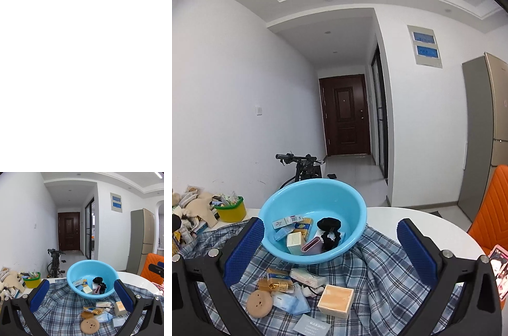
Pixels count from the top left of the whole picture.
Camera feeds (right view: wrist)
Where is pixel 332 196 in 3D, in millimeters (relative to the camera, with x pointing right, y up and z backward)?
(-24, -95, -529)

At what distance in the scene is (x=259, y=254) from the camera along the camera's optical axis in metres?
0.385

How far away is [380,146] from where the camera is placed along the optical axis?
3.191 m

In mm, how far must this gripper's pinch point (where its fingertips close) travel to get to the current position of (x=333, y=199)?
408

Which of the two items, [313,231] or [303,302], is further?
[313,231]

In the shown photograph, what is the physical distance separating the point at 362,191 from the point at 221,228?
206.8cm

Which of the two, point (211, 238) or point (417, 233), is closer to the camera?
point (417, 233)

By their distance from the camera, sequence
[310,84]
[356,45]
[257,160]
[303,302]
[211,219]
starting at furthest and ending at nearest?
[310,84] → [356,45] → [257,160] → [211,219] → [303,302]

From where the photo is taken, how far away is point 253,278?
313 mm

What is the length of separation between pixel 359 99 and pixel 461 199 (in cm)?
336.9

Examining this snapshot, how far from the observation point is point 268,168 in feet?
4.916

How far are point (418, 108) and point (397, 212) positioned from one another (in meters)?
1.246

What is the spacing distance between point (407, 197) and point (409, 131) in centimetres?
75.4

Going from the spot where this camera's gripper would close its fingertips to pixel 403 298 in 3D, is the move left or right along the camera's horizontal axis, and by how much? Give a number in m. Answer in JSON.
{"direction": "right", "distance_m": 0.157}

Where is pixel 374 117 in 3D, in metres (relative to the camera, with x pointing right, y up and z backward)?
(0.761, 1.086, -3.249)

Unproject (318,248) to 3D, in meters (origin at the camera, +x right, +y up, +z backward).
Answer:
(-0.057, -0.215, -0.386)

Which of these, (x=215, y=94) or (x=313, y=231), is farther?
(x=215, y=94)

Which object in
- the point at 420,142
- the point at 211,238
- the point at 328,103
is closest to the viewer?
the point at 211,238

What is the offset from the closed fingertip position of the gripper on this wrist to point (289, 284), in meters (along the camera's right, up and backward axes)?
(-0.099, -0.212, -0.137)

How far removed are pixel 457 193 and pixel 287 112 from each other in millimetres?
2482

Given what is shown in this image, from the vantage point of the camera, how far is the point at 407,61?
1234mm

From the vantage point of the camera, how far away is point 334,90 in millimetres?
3895

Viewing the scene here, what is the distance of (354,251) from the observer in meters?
0.407

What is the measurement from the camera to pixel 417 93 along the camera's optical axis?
4.389ft

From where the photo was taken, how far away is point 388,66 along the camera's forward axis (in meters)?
1.287

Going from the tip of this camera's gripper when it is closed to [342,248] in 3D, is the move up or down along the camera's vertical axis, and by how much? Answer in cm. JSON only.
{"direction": "down", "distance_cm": 13.0}

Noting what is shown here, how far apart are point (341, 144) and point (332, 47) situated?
2588mm
